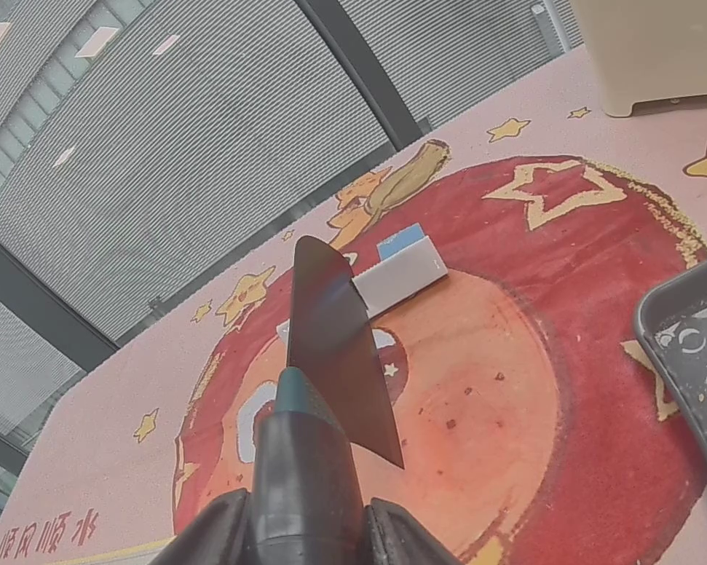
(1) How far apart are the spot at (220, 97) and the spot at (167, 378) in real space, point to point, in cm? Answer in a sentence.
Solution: The vector from the spot at (220, 97) to the spot at (167, 378) has a length of 96.0 centimeters.
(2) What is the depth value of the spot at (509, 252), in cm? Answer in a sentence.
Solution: The spot at (509, 252) lies at roughly 21.5 centimeters from the camera.
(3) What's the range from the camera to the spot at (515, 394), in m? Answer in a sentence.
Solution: The spot at (515, 394) has a depth from the camera of 0.151 meters.
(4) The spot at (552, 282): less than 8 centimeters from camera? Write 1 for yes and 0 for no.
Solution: 0
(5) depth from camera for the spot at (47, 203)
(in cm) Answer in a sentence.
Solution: The estimated depth of the spot at (47, 203) from the camera is 108.9 centimeters.
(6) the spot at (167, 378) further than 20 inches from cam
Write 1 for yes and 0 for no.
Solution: 0
